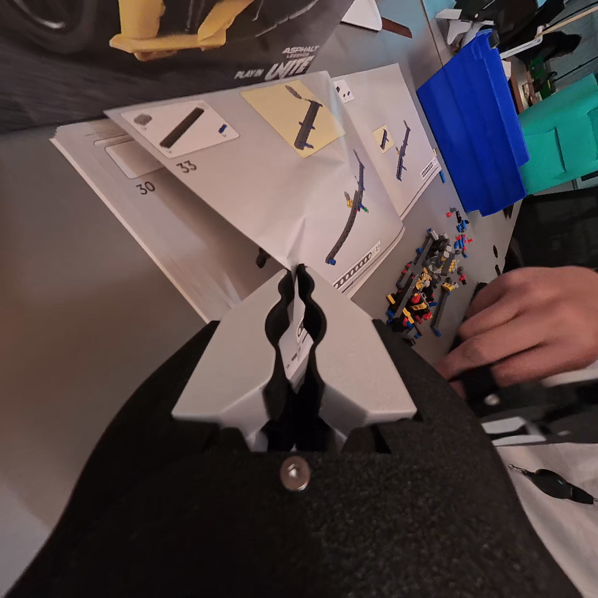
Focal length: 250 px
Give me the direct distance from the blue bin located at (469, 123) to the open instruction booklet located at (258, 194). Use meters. 0.510 metres.
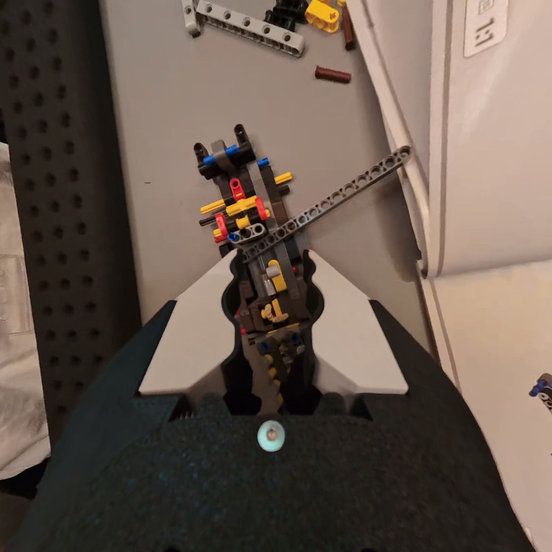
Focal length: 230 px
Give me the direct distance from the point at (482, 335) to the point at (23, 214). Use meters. 0.355 metres.
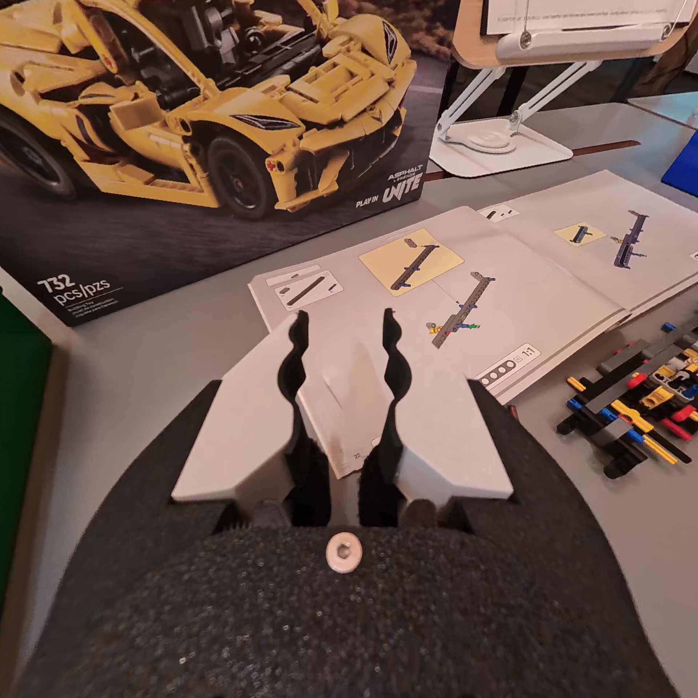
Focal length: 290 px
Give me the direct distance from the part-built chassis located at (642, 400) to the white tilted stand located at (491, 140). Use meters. 0.439 metres.
